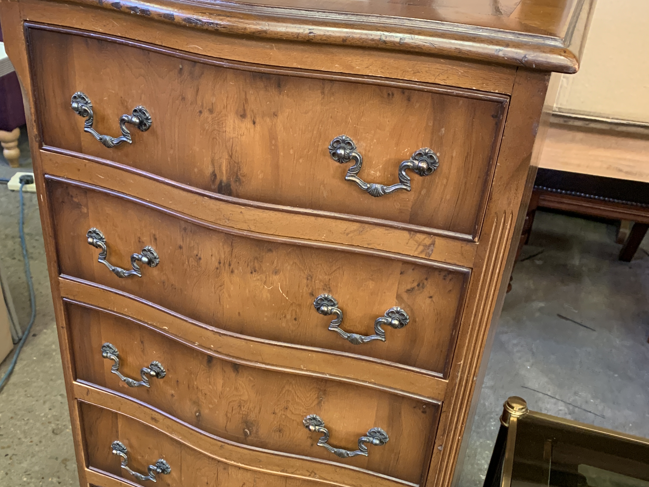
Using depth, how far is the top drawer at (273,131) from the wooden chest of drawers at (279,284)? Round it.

15 cm.

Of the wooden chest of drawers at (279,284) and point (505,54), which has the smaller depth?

Point (505,54).

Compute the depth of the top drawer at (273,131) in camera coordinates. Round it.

83 cm.

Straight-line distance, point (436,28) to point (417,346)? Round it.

30 cm.

